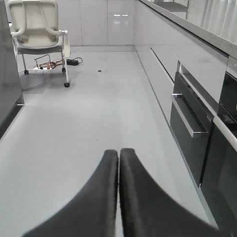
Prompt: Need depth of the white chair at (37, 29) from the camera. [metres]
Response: 2.25 m

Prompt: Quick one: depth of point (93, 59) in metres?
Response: 3.44 m

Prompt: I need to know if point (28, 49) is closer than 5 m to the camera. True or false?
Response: true

